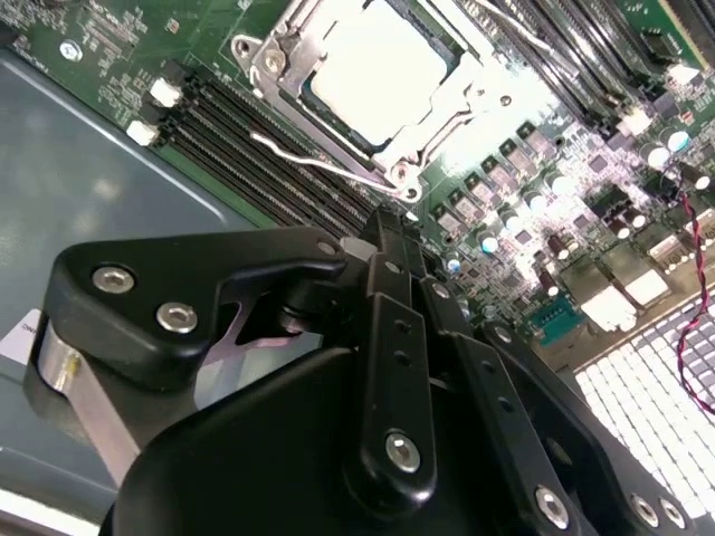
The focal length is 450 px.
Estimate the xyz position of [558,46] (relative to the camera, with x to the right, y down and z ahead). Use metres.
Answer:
(0.079, -0.086, 0.171)

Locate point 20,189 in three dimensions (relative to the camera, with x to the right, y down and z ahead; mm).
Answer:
(-154, -35, 202)

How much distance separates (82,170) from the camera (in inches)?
7.60

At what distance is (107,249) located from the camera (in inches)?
3.19

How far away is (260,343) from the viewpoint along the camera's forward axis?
0.373 ft

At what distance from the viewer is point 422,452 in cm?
6.4

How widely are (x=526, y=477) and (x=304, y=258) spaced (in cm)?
6.6

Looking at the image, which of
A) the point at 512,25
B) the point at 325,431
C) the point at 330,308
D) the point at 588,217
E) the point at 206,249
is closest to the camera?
the point at 325,431

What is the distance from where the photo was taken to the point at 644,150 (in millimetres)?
192

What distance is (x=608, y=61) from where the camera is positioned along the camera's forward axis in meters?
0.17

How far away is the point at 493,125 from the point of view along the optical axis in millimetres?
190

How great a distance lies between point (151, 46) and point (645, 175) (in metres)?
0.22

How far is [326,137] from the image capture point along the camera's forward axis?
0.19 m

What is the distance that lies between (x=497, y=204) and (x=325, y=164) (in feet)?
0.27

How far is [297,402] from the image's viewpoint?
71 mm

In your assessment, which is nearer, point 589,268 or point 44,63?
point 44,63

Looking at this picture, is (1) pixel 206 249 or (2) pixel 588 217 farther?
(2) pixel 588 217

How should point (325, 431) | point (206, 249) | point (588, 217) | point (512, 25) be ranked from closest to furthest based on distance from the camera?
point (325, 431) → point (206, 249) → point (512, 25) → point (588, 217)

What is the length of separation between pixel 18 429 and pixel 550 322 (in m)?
0.32

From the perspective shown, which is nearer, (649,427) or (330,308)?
(330,308)

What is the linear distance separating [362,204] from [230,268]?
0.12 m

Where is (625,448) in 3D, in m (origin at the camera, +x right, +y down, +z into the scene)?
(0.056, 0.038, 0.091)

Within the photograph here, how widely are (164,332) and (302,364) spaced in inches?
0.96
